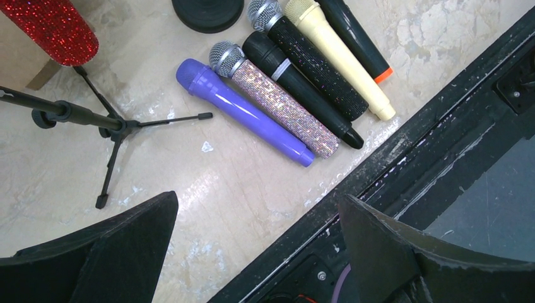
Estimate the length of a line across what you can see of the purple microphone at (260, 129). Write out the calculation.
Real size: about 22.8 cm
Edges: (181, 65), (305, 166)
Size in pixels = sqrt((305 - 181)^2 + (166 - 65)^2) = 160 px
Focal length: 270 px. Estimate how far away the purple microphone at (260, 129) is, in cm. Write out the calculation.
Distance = focal length * real size / size in pixels = 270 * 22.8 / 160 = 38.5 cm
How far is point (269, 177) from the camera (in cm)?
42.7
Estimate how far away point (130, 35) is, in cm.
41.0
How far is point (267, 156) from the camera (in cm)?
42.7
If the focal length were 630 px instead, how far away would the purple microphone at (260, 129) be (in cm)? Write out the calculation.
Distance = focal length * real size / size in pixels = 630 * 22.8 / 160 = 89.8 cm
